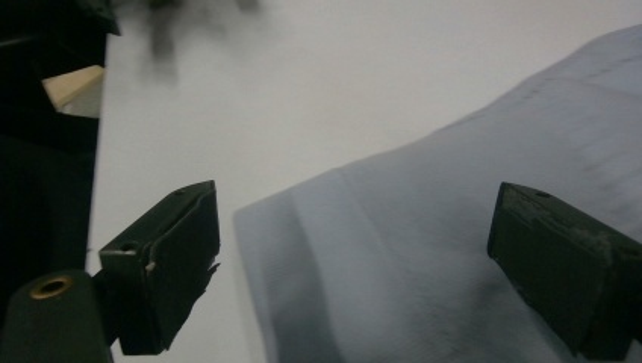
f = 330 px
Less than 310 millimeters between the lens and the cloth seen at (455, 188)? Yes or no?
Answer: yes
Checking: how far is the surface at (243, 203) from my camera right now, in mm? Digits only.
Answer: 189
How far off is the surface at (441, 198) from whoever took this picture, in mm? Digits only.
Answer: 156
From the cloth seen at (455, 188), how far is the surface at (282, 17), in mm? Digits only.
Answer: 234
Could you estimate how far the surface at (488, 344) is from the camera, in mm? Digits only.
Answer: 124
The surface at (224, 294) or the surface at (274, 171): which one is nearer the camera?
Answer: surface at (224, 294)
